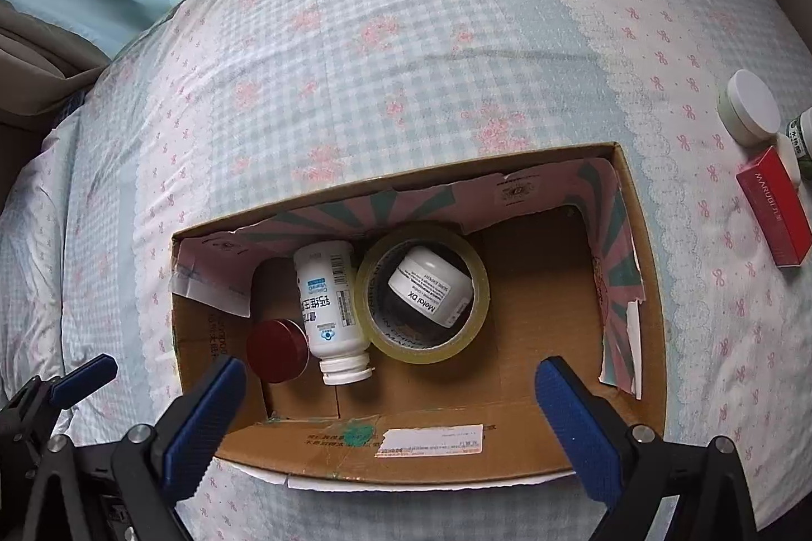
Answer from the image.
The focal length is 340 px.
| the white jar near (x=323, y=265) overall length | 4 inches. |
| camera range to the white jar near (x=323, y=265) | 10 inches. |
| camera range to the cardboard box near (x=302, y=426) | 10 inches. |
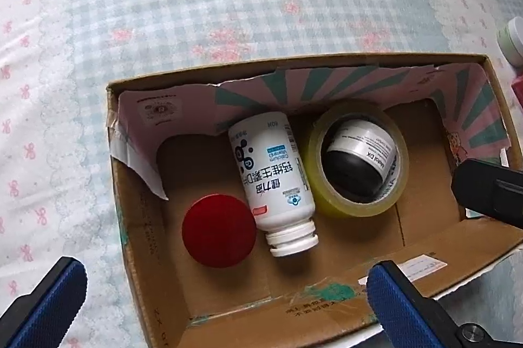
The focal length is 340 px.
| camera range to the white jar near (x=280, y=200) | 9 inches. |
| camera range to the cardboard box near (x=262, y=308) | 9 inches. |
